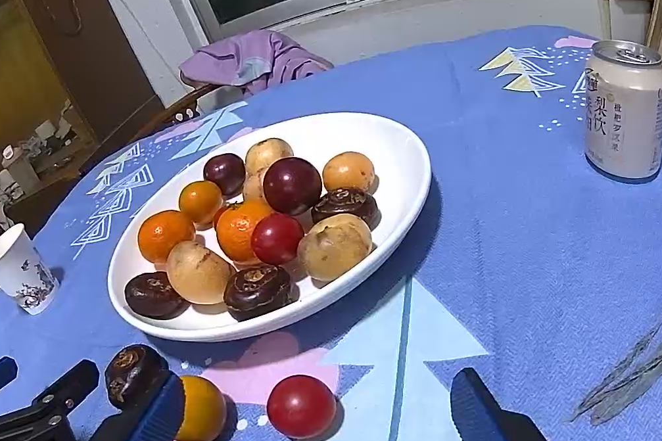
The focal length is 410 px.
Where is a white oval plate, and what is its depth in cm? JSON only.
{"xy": [399, 156], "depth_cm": 29.4}
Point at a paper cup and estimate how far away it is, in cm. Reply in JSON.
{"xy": [12, 262], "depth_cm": 32.8}
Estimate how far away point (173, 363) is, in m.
0.250
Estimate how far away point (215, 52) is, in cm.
105.4
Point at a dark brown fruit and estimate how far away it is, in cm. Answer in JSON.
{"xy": [260, 289], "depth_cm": 22.2}
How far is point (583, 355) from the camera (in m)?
0.162
